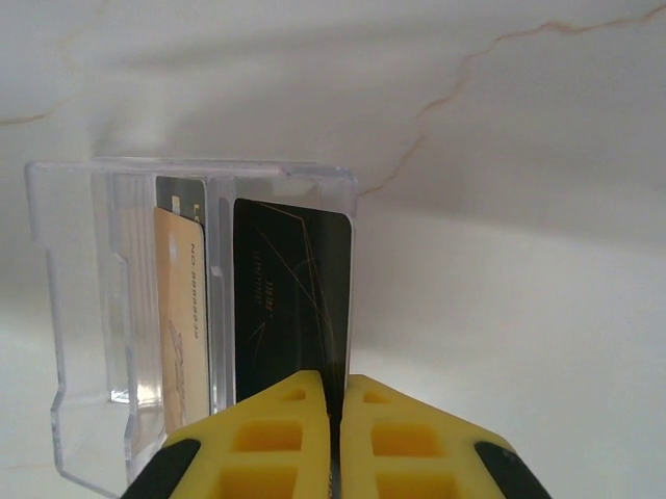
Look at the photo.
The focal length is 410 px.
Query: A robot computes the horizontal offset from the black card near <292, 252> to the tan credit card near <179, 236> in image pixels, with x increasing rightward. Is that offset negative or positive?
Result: negative
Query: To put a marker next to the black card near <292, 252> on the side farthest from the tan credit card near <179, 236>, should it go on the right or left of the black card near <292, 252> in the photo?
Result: right
